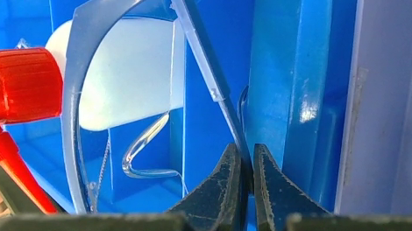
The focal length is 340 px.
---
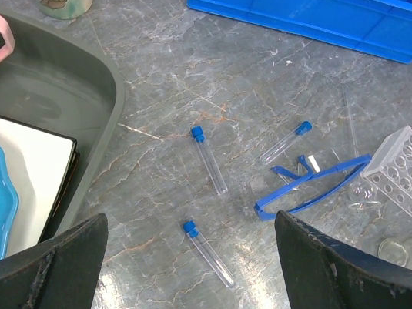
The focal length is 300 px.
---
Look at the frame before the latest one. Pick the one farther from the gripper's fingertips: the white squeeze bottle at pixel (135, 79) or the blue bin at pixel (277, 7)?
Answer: the blue bin
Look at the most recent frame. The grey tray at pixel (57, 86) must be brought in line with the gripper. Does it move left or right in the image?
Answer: right
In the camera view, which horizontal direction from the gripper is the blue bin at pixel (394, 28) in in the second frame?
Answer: right
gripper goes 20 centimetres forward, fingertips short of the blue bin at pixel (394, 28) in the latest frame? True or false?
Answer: true
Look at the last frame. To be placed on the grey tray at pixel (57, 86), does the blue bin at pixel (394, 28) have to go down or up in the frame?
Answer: down
